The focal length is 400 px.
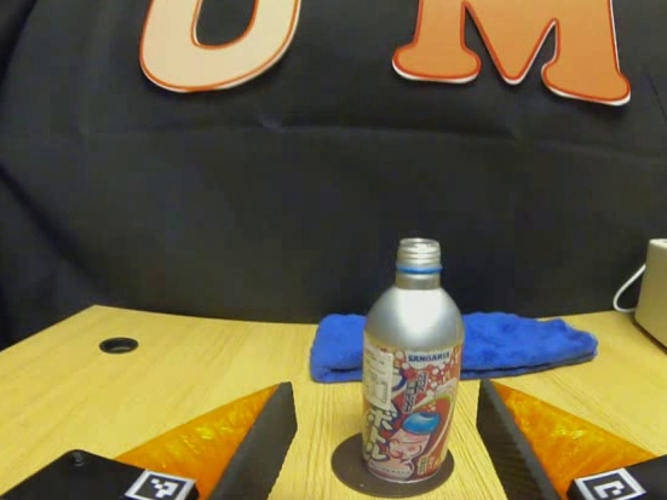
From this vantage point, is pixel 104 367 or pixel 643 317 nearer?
pixel 104 367

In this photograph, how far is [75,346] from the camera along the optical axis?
0.389 m

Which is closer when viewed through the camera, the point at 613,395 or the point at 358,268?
the point at 613,395

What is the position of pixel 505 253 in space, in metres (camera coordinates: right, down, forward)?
(0.231, 0.008, 0.486)

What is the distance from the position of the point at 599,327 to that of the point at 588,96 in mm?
381

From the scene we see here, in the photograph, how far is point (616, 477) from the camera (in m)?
0.060

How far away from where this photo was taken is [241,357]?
423mm

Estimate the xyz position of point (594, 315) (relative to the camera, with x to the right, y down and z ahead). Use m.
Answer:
(0.416, 0.128, 0.514)

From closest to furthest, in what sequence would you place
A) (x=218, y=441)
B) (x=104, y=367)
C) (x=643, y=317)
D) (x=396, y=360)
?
(x=218, y=441) < (x=396, y=360) < (x=104, y=367) < (x=643, y=317)

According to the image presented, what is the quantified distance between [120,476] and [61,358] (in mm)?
393

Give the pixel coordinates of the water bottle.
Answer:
(412, 378)

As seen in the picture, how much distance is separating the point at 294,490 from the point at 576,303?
0.514 meters

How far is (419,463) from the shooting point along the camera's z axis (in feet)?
0.680

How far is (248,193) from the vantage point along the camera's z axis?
481 millimetres

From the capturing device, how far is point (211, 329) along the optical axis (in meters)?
0.497

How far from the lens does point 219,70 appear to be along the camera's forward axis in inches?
17.57

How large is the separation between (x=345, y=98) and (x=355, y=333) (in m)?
0.318

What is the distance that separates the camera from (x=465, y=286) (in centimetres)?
50.3
